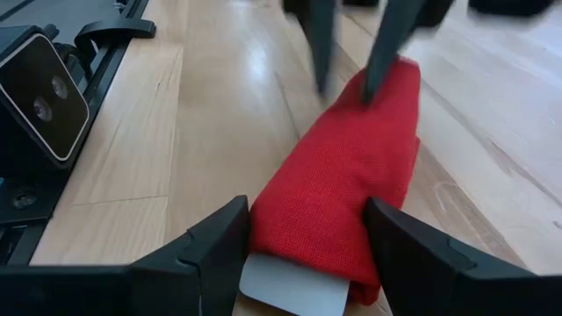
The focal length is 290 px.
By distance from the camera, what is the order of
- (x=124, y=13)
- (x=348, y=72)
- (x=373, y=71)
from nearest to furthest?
(x=373, y=71), (x=348, y=72), (x=124, y=13)

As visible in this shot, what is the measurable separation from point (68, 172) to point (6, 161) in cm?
2.2

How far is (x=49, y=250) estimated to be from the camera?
10.7 cm

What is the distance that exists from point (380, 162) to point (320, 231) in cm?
4.1

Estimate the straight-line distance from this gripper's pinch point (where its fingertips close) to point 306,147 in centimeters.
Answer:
2.6

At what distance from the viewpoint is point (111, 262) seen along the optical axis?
10.5 centimetres

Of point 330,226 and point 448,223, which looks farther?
point 448,223

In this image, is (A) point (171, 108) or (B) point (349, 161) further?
(A) point (171, 108)

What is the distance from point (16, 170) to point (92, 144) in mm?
33

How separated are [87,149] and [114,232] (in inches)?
2.18

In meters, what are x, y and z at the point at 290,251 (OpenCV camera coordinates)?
(0.003, 0.029, 0.090)

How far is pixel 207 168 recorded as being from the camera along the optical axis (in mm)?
141

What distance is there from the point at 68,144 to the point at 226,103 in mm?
85

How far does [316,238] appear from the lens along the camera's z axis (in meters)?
0.092

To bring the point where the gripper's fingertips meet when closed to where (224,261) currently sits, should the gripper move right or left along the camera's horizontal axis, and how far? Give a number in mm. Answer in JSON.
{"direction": "left", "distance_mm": 25}

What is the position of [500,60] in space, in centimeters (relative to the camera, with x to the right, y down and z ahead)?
(19.4, -8.8, 25.0)

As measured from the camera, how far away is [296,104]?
182 millimetres

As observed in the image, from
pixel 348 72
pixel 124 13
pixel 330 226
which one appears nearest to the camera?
pixel 330 226

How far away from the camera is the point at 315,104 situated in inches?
7.22

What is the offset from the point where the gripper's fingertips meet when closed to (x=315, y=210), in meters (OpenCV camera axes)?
(0.001, -0.001, -0.012)

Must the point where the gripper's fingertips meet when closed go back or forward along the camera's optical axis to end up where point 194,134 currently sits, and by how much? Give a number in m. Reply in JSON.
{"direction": "forward", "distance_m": 0.047}

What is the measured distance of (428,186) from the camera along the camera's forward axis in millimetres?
143

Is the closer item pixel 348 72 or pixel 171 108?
pixel 171 108

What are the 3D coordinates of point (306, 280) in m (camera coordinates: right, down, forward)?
(0.008, 0.039, 0.092)

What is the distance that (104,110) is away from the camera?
0.544 ft

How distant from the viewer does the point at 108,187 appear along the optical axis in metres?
0.129

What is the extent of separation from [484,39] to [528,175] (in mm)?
190
